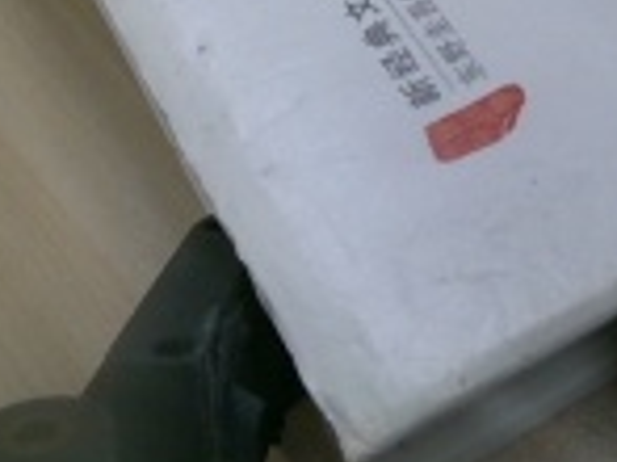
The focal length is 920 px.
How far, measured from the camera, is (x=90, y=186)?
0.128 m

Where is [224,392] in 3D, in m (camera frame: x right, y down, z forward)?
(-0.006, 0.013, 0.074)

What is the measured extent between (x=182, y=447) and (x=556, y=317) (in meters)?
0.030

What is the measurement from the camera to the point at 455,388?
0.226ft

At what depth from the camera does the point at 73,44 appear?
0.460 feet

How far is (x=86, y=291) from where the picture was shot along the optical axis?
12.1cm

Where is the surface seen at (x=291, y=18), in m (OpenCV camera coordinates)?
(-0.001, -0.020, 0.085)

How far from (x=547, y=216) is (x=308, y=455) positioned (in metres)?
0.044

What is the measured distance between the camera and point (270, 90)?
0.082 meters

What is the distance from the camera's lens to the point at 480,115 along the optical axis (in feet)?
0.253

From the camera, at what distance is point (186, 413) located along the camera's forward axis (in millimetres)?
70

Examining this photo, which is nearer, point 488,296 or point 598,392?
point 488,296

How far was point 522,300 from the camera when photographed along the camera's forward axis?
70 mm

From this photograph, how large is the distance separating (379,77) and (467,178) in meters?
0.013

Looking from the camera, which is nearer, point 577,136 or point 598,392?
point 577,136

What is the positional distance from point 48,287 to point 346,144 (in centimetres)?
5.9

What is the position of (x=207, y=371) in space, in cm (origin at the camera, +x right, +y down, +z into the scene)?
(-0.7, 1.1, 7.1)

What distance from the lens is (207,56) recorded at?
8.5 centimetres

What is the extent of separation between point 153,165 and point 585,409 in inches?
2.59

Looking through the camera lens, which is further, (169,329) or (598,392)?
(598,392)
